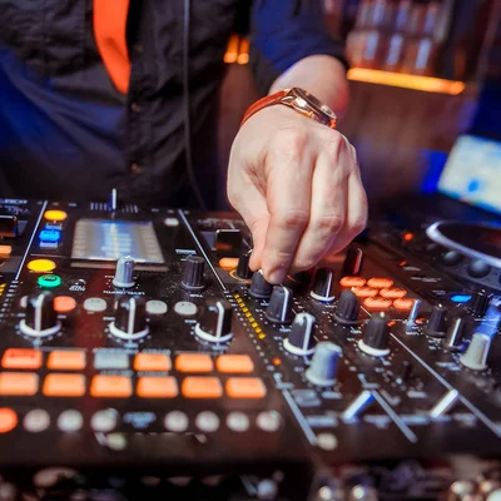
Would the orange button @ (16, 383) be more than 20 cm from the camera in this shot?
Yes
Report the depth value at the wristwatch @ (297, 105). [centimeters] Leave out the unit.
48.2
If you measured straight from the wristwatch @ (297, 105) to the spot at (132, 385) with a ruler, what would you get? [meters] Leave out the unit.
0.264
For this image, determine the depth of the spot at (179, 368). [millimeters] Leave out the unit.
330
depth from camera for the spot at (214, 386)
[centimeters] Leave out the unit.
31.6
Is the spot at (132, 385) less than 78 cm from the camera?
Yes
